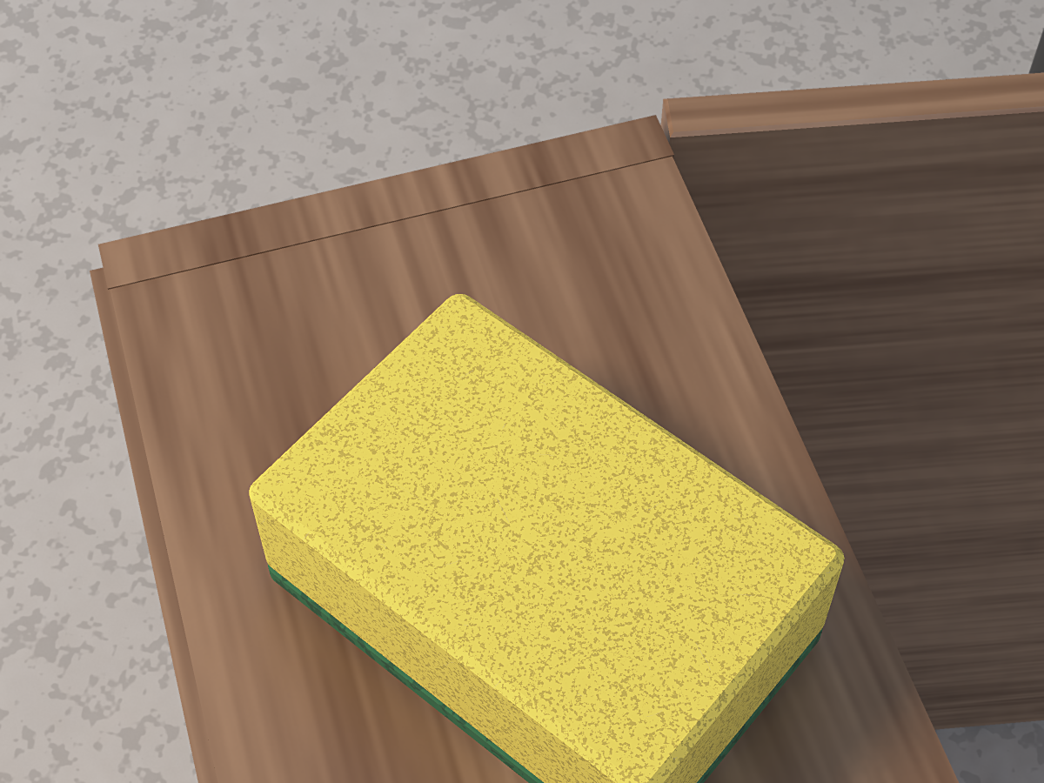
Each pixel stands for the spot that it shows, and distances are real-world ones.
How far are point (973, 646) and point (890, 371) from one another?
0.24m

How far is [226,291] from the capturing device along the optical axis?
450mm

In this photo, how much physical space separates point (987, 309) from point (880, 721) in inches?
8.30

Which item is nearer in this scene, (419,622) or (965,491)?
(419,622)

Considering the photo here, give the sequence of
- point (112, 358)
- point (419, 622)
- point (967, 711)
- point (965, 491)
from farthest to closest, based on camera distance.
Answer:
point (967, 711), point (965, 491), point (112, 358), point (419, 622)

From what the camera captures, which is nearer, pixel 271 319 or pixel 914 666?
pixel 271 319

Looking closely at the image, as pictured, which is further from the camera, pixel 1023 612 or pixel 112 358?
pixel 1023 612

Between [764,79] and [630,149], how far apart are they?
63.7 centimetres

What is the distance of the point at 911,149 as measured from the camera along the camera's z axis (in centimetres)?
49.2

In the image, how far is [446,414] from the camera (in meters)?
0.38

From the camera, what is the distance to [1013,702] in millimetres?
833

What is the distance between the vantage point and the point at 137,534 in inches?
36.05

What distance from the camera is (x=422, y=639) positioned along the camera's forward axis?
36.0 centimetres

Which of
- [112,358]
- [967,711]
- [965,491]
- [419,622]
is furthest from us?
[967,711]

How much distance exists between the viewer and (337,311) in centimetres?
44.6

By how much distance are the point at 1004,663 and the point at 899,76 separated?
1.412 feet

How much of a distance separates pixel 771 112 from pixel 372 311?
124 millimetres

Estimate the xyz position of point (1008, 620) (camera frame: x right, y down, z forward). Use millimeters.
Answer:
(206, 97, 756)

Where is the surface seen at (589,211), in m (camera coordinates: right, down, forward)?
(0.017, -0.047, 0.463)

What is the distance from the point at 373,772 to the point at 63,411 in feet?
2.03

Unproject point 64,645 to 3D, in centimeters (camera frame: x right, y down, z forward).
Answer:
(-22.6, 12.6, 88.2)

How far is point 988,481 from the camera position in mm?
653

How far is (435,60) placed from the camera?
43.19 inches
